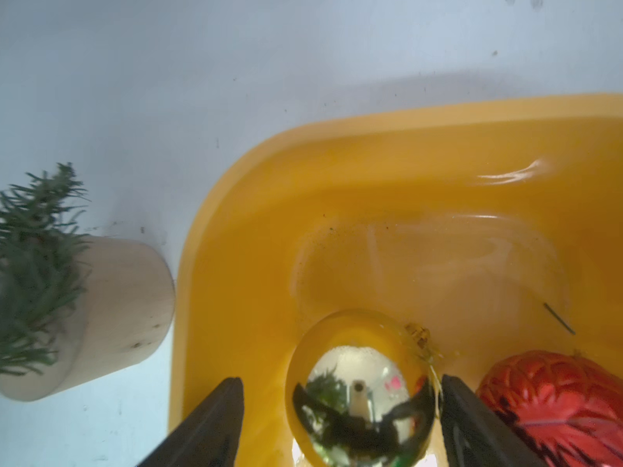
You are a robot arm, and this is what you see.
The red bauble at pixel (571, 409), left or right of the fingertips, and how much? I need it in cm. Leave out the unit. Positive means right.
7
